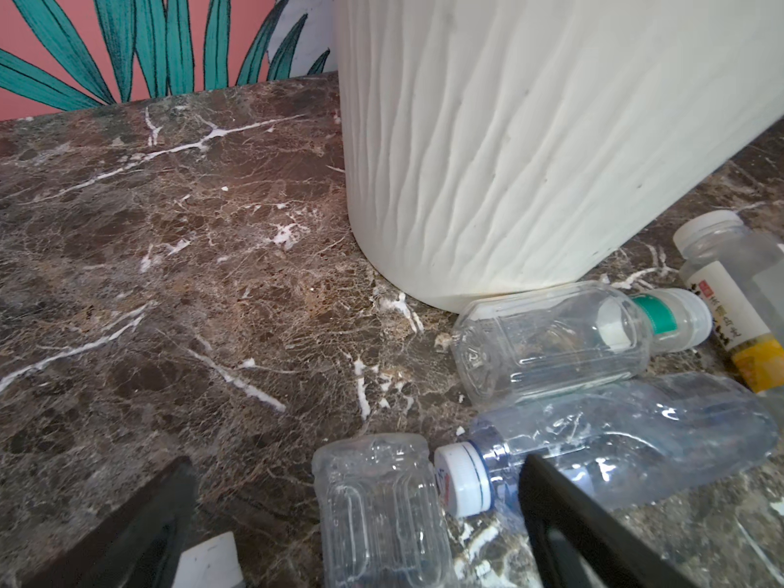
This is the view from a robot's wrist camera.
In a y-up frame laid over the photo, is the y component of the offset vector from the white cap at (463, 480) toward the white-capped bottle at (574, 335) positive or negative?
positive
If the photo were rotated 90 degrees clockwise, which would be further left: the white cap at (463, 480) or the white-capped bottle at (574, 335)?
the white cap
